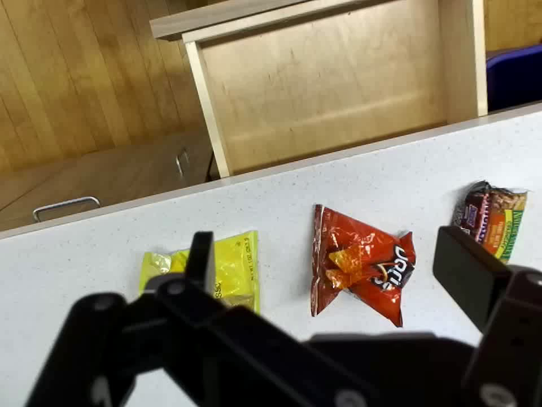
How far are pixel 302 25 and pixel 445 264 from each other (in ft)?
1.691

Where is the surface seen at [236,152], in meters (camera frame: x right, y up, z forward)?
(-0.054, 0.077, 0.631)

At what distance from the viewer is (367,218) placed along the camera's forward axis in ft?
1.725

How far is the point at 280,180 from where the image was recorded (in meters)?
0.506

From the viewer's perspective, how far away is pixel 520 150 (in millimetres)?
512

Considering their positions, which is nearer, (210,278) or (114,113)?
(210,278)

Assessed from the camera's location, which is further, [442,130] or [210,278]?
[442,130]

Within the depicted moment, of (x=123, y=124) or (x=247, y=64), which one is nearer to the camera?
(x=247, y=64)

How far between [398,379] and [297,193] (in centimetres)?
42.8

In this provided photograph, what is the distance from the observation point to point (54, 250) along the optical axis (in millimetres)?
515

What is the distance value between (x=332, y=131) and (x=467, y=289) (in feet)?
1.696

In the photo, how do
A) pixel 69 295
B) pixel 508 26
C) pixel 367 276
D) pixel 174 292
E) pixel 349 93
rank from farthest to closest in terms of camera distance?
pixel 508 26
pixel 349 93
pixel 69 295
pixel 367 276
pixel 174 292

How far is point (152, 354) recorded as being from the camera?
115 mm

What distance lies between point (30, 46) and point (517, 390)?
5.256 ft

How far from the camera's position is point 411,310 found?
0.566 meters

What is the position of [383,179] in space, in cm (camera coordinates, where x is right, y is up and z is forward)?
(13.6, 2.9, 51.4)

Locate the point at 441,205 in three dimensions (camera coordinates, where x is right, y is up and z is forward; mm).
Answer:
(210, -2, 526)

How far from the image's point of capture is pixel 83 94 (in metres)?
1.388

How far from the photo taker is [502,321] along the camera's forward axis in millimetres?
96

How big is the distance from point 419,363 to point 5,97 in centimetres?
163.7

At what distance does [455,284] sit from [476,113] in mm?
480

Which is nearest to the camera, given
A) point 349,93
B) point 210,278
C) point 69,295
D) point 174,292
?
point 174,292

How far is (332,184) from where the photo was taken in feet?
1.679
